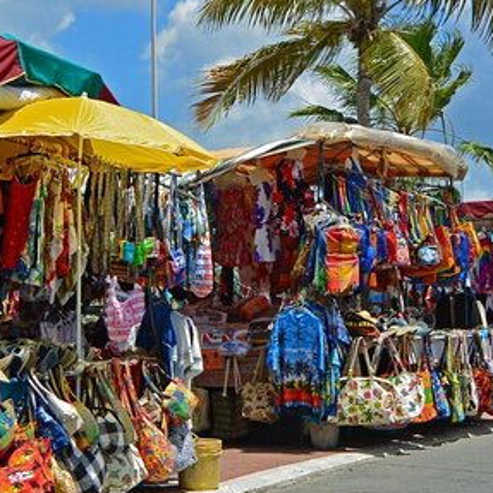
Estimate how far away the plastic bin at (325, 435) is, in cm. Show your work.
Endpoints: (307, 434), (340, 434)
True span ~ 33.0 cm
Apparent span = 340 - 307 = 33 px
Focal length ~ 1150 px
Distance from the camera = focal length * true span / apparent span = 1150 * 33.0 / 33 = 1150.0 cm
